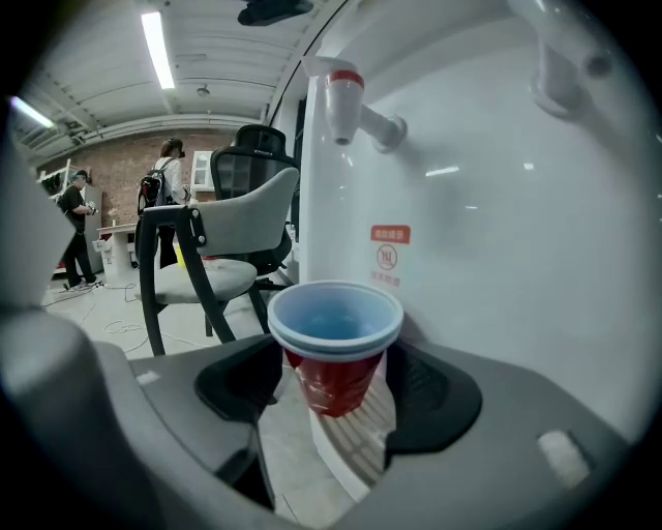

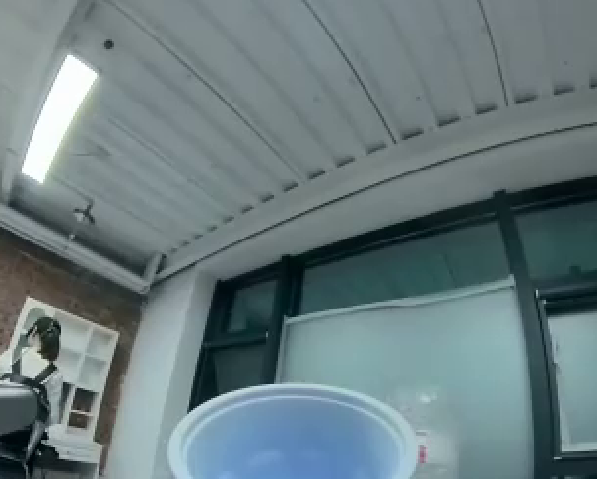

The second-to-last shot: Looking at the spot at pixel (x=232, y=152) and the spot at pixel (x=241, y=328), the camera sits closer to the spot at pixel (x=232, y=152).
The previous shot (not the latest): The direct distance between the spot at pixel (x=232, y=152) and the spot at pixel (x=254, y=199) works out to 584 mm.
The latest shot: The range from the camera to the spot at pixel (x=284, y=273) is 2479 mm.
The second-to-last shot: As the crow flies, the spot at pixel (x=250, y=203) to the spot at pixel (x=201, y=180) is 2884 mm.
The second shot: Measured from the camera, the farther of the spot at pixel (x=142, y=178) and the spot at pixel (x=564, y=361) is the spot at pixel (x=142, y=178).
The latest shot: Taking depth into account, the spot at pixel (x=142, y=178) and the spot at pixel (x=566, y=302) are 2975 mm apart.
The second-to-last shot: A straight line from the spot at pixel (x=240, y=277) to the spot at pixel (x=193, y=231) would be 219 mm long.
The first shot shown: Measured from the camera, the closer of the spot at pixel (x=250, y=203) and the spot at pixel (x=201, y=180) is the spot at pixel (x=250, y=203).
